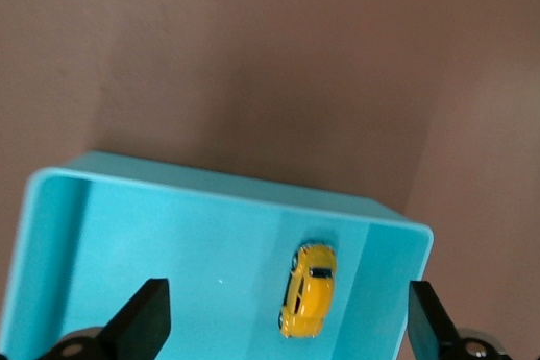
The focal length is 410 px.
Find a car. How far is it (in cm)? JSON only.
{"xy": [309, 292], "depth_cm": 41.0}
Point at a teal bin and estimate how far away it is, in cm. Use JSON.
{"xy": [112, 221], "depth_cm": 36.5}
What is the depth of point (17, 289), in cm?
26.3
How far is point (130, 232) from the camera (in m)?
0.37
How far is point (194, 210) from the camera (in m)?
0.39
